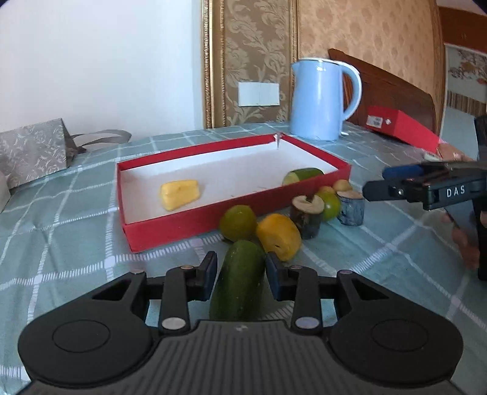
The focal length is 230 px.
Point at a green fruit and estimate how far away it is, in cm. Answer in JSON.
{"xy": [238, 223], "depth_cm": 20.6}
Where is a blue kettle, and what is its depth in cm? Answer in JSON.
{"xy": [319, 100], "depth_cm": 54.8}
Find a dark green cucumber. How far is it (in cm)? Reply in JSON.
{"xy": [240, 285], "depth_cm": 12.5}
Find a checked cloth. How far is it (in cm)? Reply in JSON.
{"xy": [395, 258], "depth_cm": 19.3}
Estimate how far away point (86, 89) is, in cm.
56.1
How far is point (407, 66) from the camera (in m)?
1.222
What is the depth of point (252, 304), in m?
0.124
